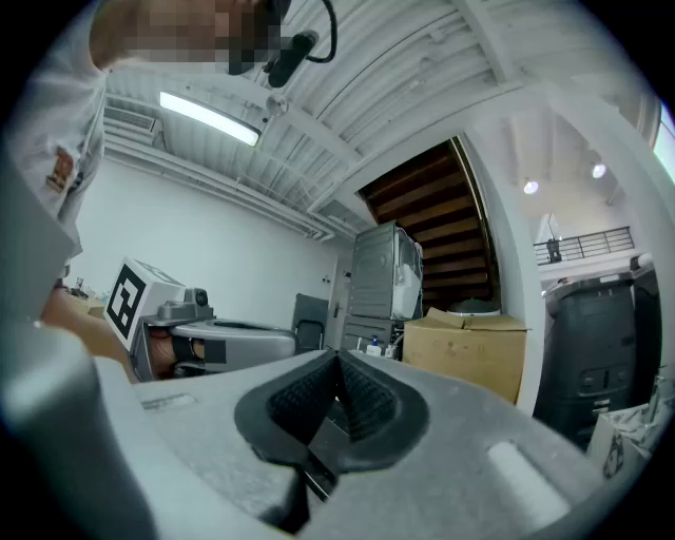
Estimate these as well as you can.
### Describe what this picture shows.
A fisheye view from a gripper shows its dark-padded jaws in a white-walled room with a beamed ceiling, a person at the left near another gripper-like device with a black-and-white marker, and a cardboard box and large grey cases in the background.

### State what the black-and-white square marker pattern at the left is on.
The marker pattern is on a white block attached to the grey gripper-like device.

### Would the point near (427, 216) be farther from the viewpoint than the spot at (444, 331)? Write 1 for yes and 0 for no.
1

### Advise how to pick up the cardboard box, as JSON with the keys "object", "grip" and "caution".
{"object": "cardboard box", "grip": "support it from underneath with two hands or arms", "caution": "do not lift it by the loose top flaps, which may bend or tear"}

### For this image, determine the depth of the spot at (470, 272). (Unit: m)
2.10 m

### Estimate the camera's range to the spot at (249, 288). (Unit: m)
2.27 m

